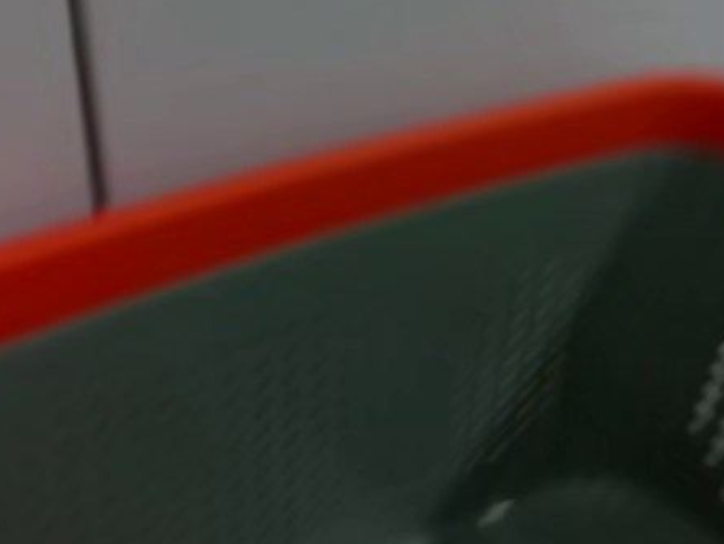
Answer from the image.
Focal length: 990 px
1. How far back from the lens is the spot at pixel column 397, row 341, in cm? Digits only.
31.0
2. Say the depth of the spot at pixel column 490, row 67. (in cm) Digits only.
30.8
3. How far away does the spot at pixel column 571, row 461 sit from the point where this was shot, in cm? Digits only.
40.3
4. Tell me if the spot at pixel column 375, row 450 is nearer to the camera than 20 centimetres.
no
